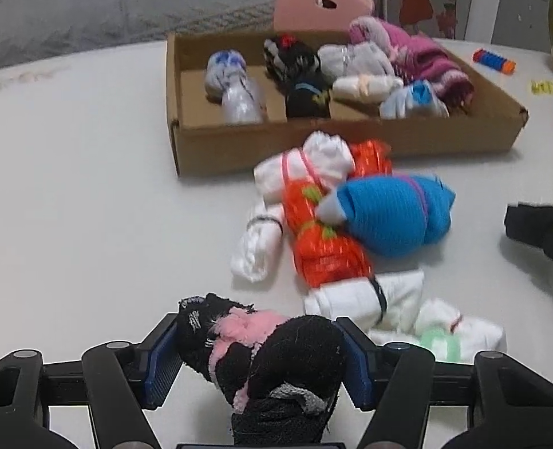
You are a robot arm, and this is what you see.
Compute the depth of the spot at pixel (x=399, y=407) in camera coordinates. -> 7.7 centimeters
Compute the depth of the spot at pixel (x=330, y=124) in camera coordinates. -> 30.7 centimeters
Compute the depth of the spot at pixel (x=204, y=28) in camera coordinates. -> 110.4 centimeters
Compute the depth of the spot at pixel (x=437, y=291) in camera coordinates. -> 25.5 centimeters
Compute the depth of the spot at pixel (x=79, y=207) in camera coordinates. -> 29.8 centimeters
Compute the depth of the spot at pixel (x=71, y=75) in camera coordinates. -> 48.7 centimeters
